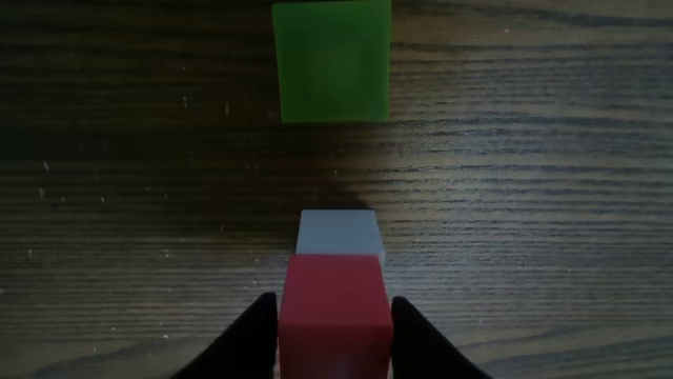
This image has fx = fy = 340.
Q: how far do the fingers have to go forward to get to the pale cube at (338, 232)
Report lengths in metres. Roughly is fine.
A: 0.02 metres forward.
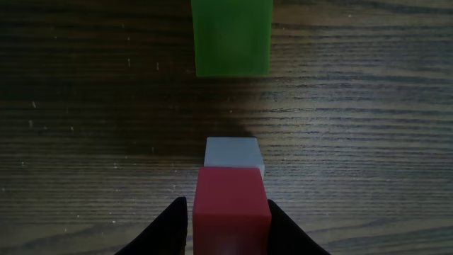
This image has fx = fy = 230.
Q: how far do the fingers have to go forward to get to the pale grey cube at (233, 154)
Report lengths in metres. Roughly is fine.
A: 0.02 metres forward.
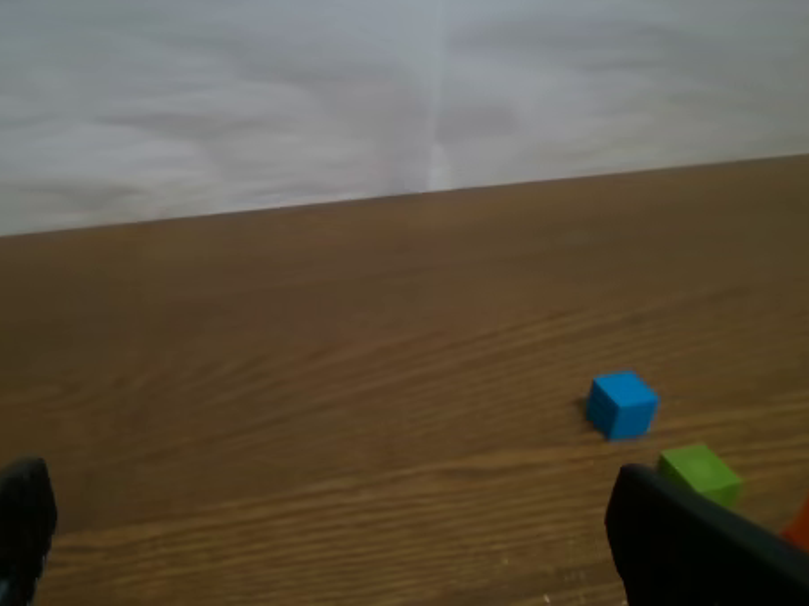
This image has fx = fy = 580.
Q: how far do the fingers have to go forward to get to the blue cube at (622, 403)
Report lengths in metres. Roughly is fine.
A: 0.20 metres forward.
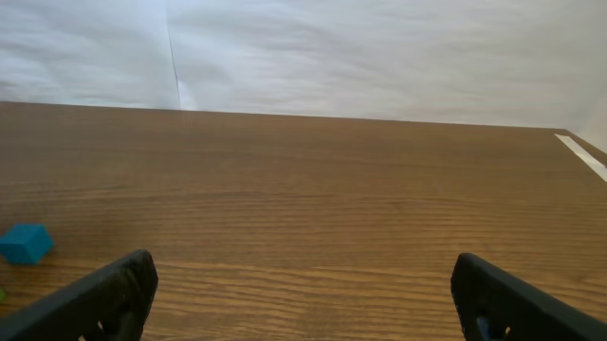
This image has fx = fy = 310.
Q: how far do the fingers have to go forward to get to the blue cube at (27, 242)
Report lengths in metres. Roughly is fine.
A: 0.15 metres forward.
